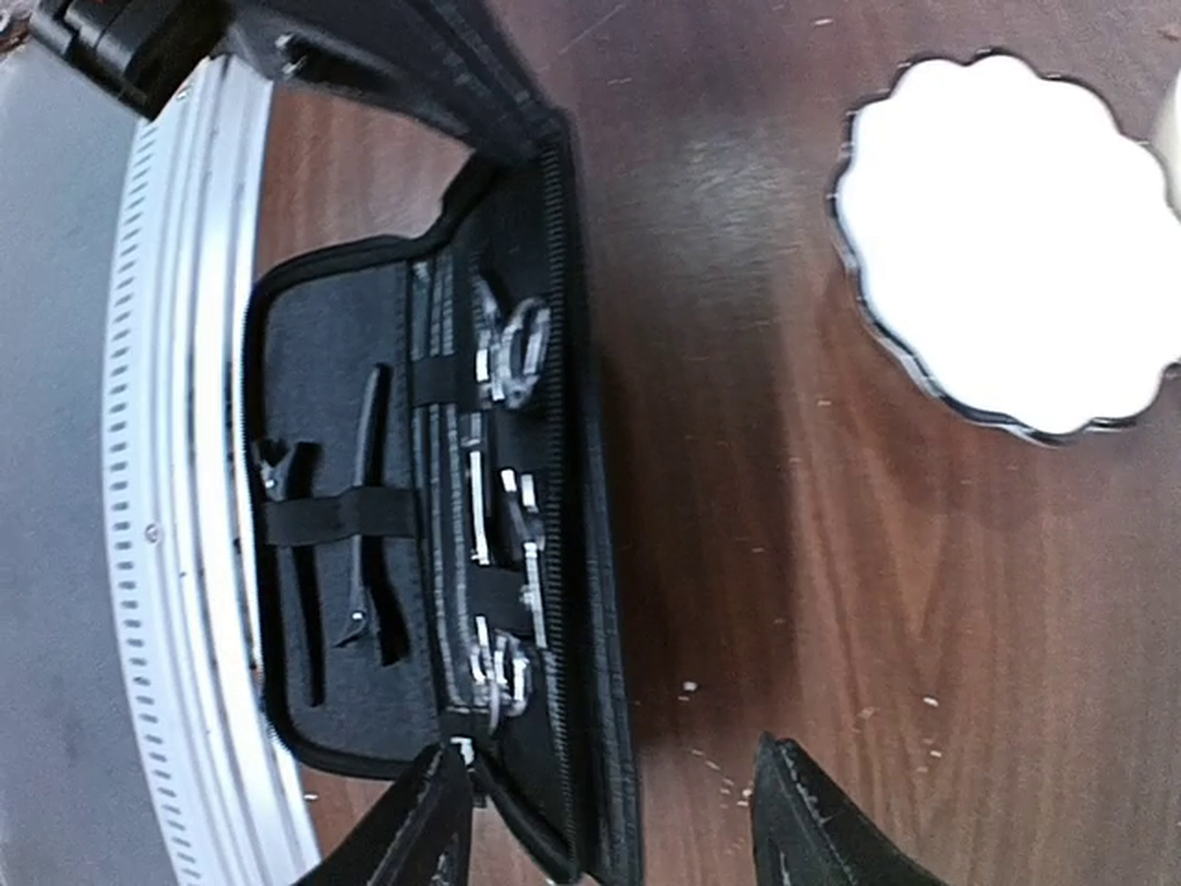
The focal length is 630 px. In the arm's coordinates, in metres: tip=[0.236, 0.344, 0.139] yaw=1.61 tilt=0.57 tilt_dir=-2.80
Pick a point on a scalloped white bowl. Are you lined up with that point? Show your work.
Scalloped white bowl: pixel (1010, 229)
Spot straight below the gripper: (675, 638)
Gap right in the picture ≈ 0.117 m
Gap up in the picture ≈ 0.128 m
Picture right, in the arm's axes = (cos(yaw), sin(yaw)) = (cos(1.61), sin(1.61)) = (-0.039, 0.999)
Picture up, in the arm's axes = (-sin(yaw), cos(yaw)) = (-0.999, -0.039)
Move = gap right * picture right + gap up * picture up = 0.117 * (-0.039, 0.999) + 0.128 * (-0.999, -0.039) = (-0.132, 0.112) m
Target = tip + move = (0.236, 0.344) + (-0.132, 0.112) = (0.104, 0.456) m
Length of the move = sqrt((-0.132)^2 + 0.112^2) = 0.173 m
Lined up (within 0.02 m)? 0.173 >= 0.02, so no
